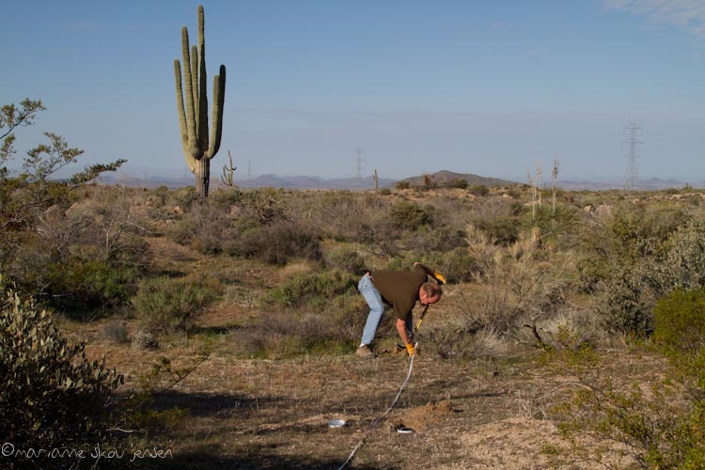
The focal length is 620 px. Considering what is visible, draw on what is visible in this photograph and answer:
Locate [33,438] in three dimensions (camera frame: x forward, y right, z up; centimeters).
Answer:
(355, -184, -117)

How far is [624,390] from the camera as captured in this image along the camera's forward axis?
6.52 meters

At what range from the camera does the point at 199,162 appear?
23.9 metres

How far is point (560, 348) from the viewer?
8.44 meters

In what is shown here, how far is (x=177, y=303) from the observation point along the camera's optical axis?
10594 mm

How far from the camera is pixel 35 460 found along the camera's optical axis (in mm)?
3547

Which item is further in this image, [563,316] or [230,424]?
[563,316]

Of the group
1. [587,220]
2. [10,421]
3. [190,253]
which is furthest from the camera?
[190,253]

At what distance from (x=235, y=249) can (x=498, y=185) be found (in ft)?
162

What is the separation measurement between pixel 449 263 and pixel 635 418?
1194 centimetres

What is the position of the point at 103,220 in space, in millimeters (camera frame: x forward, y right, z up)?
(16562, -6675, 391)

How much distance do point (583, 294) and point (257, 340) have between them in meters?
6.70

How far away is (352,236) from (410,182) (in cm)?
3549

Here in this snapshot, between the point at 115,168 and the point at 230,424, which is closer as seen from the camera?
the point at 230,424

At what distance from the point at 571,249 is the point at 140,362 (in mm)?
10097

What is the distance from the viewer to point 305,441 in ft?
17.8

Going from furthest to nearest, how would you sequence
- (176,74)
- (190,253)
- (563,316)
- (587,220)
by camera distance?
(176,74)
(190,253)
(587,220)
(563,316)

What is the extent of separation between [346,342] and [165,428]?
4.28m

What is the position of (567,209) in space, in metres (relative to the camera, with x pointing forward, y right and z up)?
(24.06, 8.38, 1.01)

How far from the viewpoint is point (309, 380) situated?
7539 millimetres

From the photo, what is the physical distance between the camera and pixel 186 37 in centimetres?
2275

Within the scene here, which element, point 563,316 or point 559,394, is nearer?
point 559,394

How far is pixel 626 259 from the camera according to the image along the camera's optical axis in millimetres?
10773
